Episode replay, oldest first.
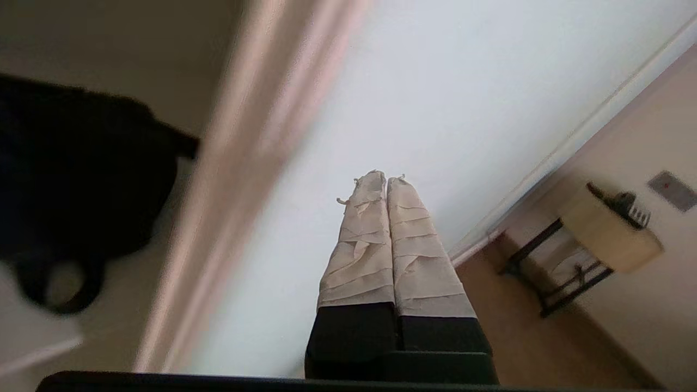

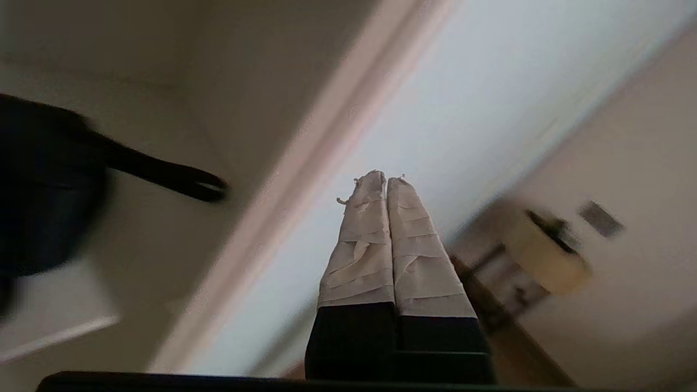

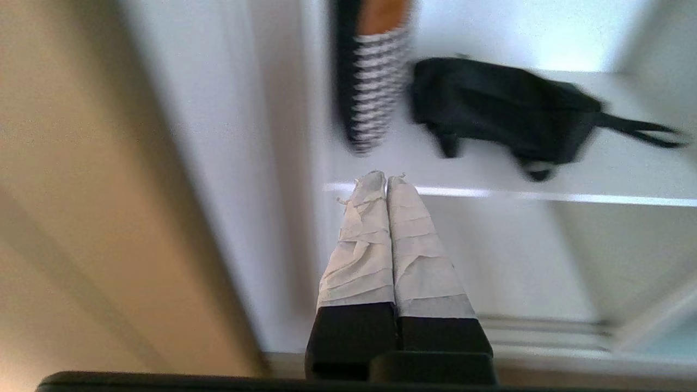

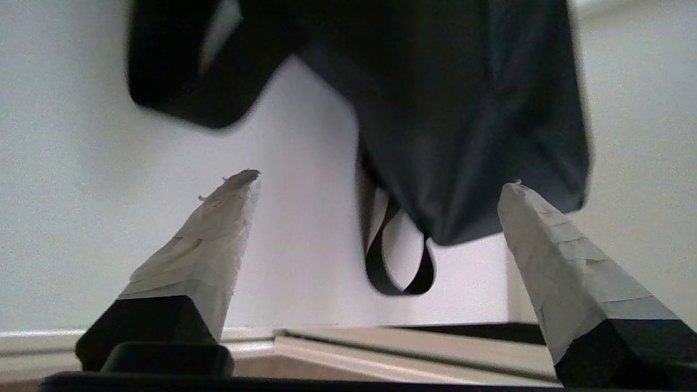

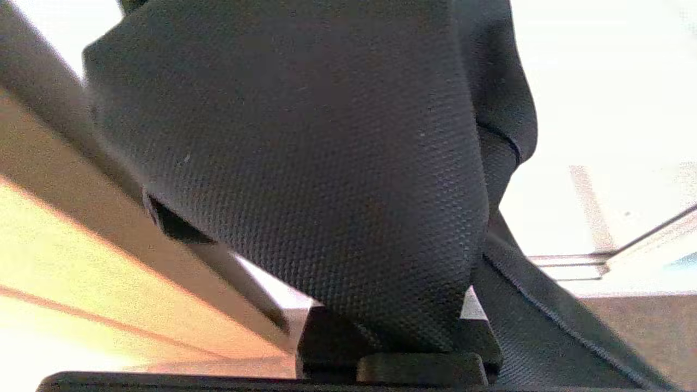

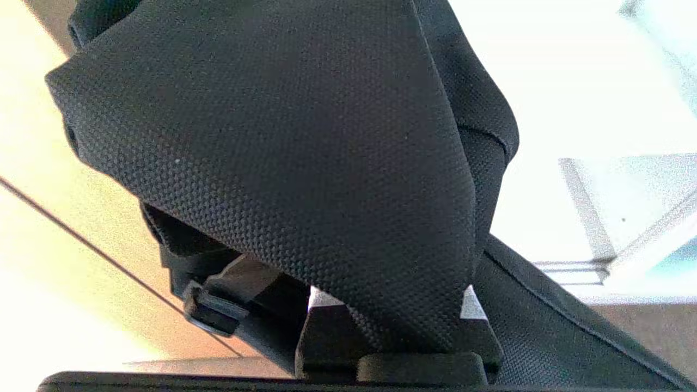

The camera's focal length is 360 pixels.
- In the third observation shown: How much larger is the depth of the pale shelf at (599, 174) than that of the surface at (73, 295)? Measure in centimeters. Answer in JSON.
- {"result_cm": 21.0}
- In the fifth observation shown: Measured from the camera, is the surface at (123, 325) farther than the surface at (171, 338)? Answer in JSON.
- {"result": false}
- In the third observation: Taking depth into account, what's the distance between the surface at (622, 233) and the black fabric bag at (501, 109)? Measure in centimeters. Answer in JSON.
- {"result_cm": 56.6}
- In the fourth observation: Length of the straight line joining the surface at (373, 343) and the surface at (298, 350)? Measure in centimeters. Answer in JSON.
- {"result_cm": 16.1}
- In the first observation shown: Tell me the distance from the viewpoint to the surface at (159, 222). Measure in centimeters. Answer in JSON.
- {"result_cm": 48.7}
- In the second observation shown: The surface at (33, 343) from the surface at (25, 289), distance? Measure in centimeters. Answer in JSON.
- {"result_cm": 6.4}
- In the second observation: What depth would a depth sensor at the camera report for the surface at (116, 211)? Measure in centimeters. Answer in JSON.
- {"result_cm": 51.1}
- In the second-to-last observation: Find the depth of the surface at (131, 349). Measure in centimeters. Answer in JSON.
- {"result_cm": 57.4}
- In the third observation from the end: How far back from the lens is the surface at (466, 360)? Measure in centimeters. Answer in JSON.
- {"result_cm": 49.2}
